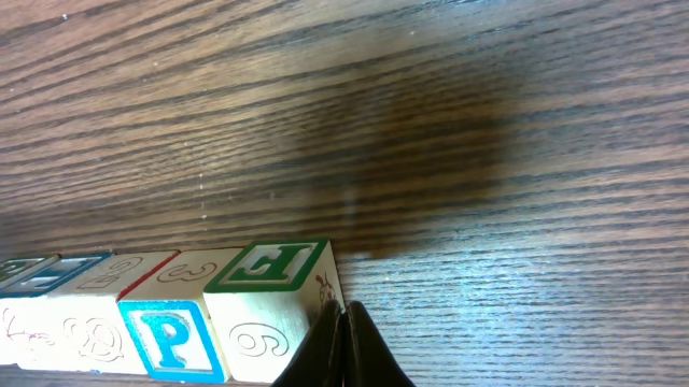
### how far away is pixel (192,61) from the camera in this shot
Roughly 10.4 cm from the viewpoint.

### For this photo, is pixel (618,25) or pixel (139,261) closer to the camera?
That's pixel (618,25).

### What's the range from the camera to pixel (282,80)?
The camera is 9.9 cm from pixel (282,80).

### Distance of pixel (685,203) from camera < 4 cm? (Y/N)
N

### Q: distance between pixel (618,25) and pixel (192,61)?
Close to 11.0 cm.

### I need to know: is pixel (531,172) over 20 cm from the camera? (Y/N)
N

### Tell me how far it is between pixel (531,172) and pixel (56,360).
Looks like 16.3 cm.

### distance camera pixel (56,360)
The camera is 11.9 cm from pixel (56,360).

